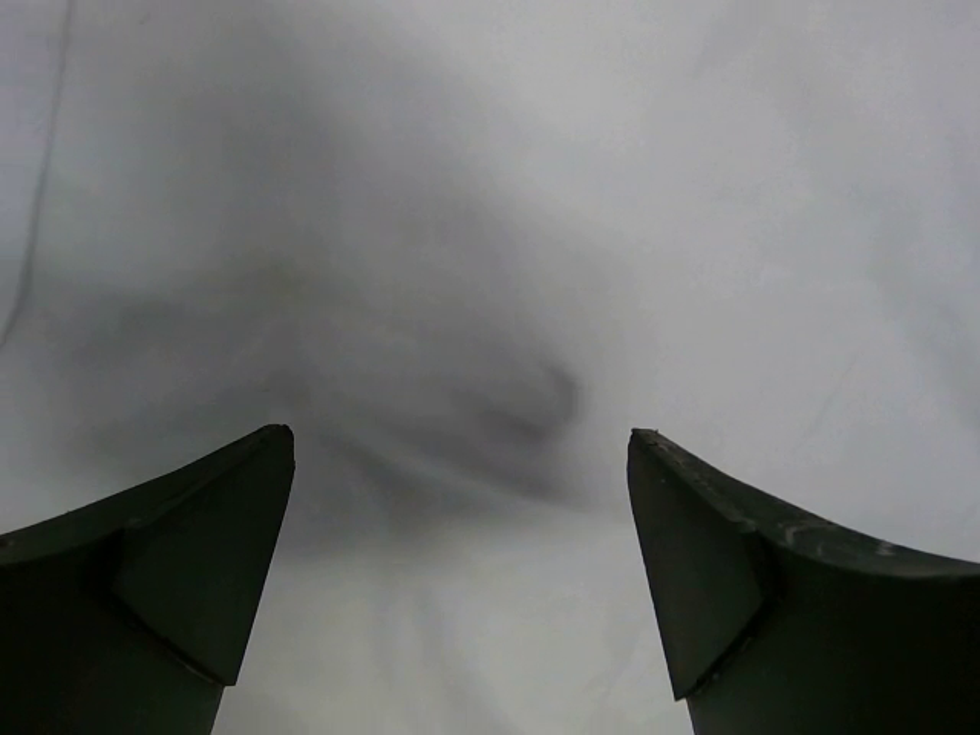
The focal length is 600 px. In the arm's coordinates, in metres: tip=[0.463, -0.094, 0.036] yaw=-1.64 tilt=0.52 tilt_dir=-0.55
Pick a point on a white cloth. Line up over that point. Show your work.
White cloth: at (426, 233)
Where the gripper would land: (441, 406)
Offset right in the picture ≈ -0.003 m
Offset up in the picture ≈ 0.048 m
Picture right, in the arm's axes = (cos(yaw), sin(yaw)) = (cos(-1.64), sin(-1.64)) = (-0.069, -0.998)
Picture up, in the arm's axes = (-sin(yaw), cos(yaw)) = (0.998, -0.069)
Move = offset right × picture right + offset up × picture up = -0.003 × (-0.069, -0.998) + 0.048 × (0.998, -0.069) = (0.048, 0.000) m
Goal = tip + move = (0.463, -0.094) + (0.048, 0.000) = (0.511, -0.094) m
Length of the move = √(0.048² + 0.000²) = 0.048 m
Lined up before moving (within 0.02 m)? 0.048 ≥ 0.02, so no
